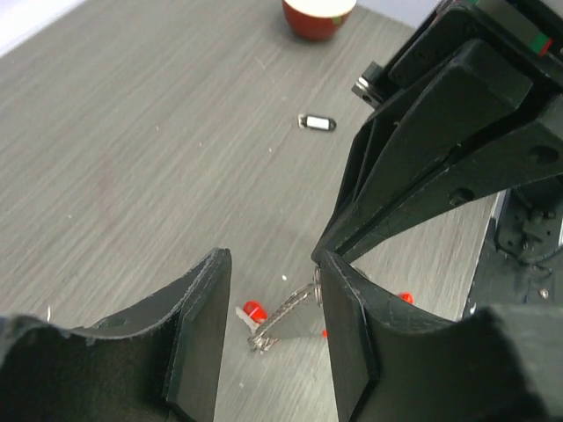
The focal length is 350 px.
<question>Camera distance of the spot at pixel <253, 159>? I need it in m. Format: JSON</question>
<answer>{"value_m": 0.445}</answer>
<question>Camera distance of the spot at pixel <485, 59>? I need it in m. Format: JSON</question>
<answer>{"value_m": 0.095}</answer>
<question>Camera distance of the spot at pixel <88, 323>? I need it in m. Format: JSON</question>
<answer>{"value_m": 0.339}</answer>
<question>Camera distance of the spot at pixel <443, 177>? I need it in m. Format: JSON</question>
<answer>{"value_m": 0.129}</answer>
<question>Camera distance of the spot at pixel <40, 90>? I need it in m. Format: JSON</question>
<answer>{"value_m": 0.466}</answer>
